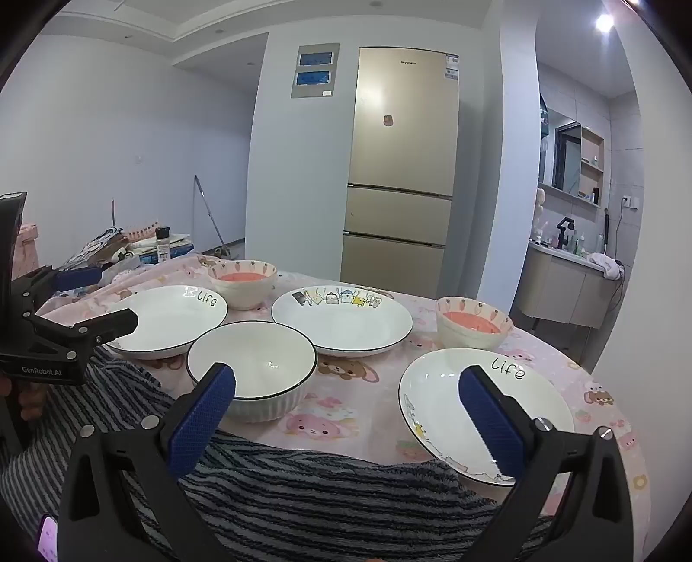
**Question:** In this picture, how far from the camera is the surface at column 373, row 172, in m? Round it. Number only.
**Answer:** 1.21

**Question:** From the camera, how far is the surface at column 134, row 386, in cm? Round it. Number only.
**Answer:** 17

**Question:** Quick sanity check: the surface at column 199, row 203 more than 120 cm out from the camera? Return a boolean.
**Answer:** true

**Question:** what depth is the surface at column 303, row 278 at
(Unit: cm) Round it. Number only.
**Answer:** 59

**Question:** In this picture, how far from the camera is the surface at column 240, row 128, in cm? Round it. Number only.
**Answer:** 311

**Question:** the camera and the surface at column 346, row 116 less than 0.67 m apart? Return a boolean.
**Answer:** false

